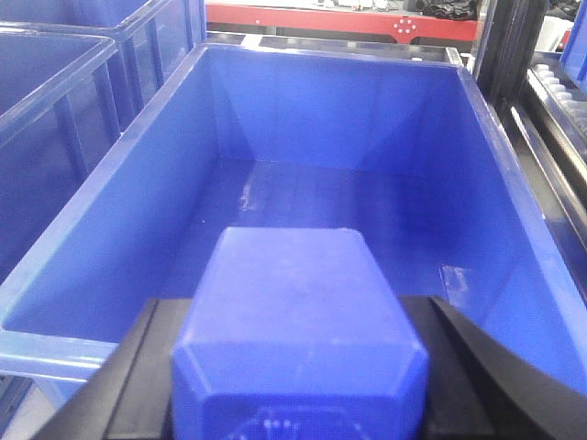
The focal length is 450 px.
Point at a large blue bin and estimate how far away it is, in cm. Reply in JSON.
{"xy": [390, 150], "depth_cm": 65.9}
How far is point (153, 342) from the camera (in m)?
0.09
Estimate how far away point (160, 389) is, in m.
0.08
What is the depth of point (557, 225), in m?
0.65
